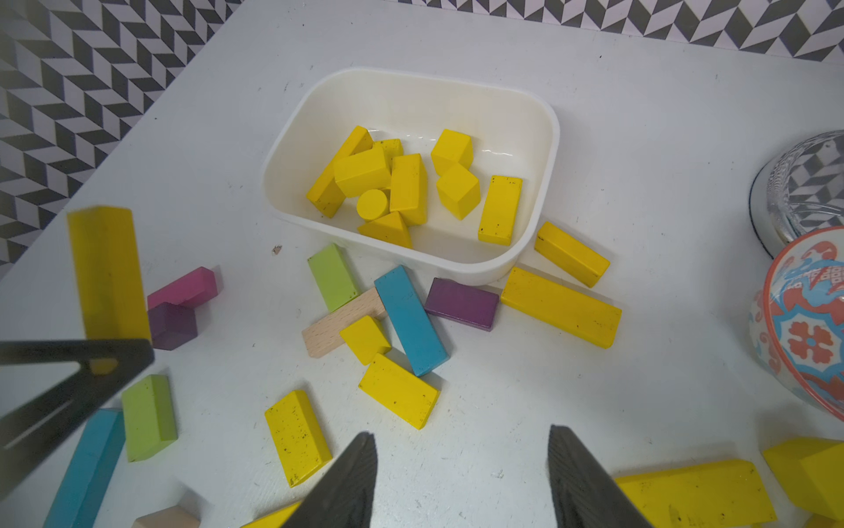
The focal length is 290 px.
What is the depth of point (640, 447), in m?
0.214
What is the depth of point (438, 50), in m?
0.395
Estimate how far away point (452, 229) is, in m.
0.290
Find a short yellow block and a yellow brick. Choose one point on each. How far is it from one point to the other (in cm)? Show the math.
Short yellow block: at (397, 389), depth ≈ 23.5 cm
Yellow brick: at (291, 420), depth ≈ 24.2 cm
Difference in the image plane ≈ 9.2 cm
Depth difference = 24.2 − 23.5 = 0.7 cm
Distance = √(difference in the image plane² + depth difference²) = √(9.2² + 0.7²) = 9.2 cm
